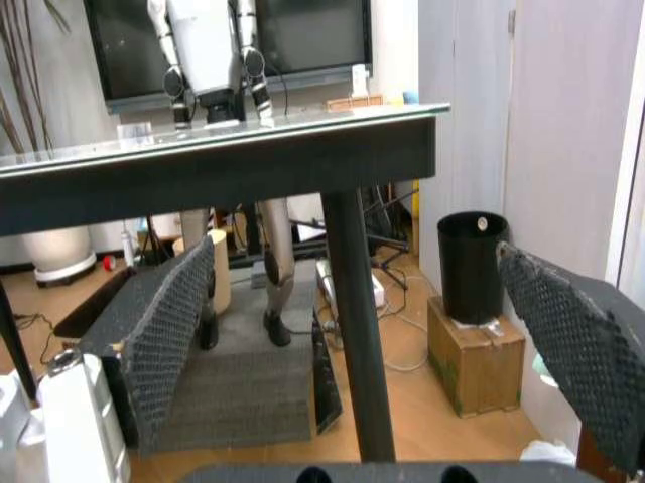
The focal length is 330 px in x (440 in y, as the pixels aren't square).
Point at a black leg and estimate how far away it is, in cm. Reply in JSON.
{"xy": [344, 206], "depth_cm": 34.5}
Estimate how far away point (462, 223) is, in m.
1.177
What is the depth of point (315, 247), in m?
2.052
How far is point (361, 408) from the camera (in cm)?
40.1
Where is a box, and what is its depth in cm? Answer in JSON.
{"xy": [478, 364], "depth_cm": 99.4}
